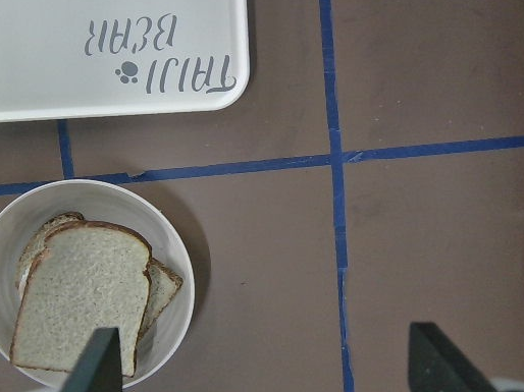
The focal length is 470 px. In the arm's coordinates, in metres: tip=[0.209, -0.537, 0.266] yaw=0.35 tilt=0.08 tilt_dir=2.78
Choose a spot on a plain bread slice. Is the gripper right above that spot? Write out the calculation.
Plain bread slice: pixel (82, 302)
Spot straight below the gripper: (259, 210)
Offset right in the image ~ -0.153 m
Offset up in the image ~ -0.072 m
Image right, in the arm's axes = (cos(yaw), sin(yaw)) = (cos(0.35), sin(0.35)) = (0.939, 0.343)
Image up, in the arm's axes = (-sin(yaw), cos(yaw)) = (-0.343, 0.939)
Move = offset right * image right + offset up * image up = -0.153 * (0.939, 0.343) + (-0.072) * (-0.343, 0.939) = (-0.119, -0.120) m
Target = tip + move = (0.209, -0.537) + (-0.119, -0.120) = (0.090, -0.657) m
Distance to move = sqrt((-0.119)**2 + (-0.120)**2) = 0.169 m
Lined up (within 0.02 m)? 0.169 >= 0.02, so no
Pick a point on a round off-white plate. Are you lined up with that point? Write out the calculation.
Round off-white plate: pixel (0, 247)
Spot straight below the gripper: (259, 210)
Offset right in the image ~ -0.237 m
Offset up in the image ~ -0.030 m
Image right, in the arm's axes = (cos(yaw), sin(yaw)) = (cos(0.35), sin(0.35)) = (0.939, 0.343)
Image up, in the arm's axes = (-sin(yaw), cos(yaw)) = (-0.343, 0.939)
Move = offset right * image right + offset up * image up = -0.237 * (0.939, 0.343) + (-0.030) * (-0.343, 0.939) = (-0.212, -0.109) m
Target = tip + move = (0.209, -0.537) + (-0.212, -0.109) = (-0.003, -0.646) m
Distance to move = sqrt((-0.212)**2 + (-0.109)**2) = 0.238 m
Lined up (within 0.02 m)? 0.238 >= 0.02, so no
